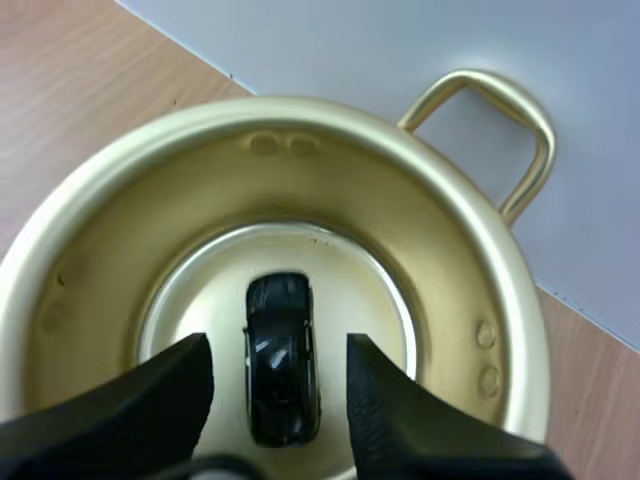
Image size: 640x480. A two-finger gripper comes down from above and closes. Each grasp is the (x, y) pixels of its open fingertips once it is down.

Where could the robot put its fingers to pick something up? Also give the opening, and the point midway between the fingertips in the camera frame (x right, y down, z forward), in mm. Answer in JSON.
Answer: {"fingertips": [[219, 369], [338, 353]], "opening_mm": 50, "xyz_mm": [-18, 50, 164]}

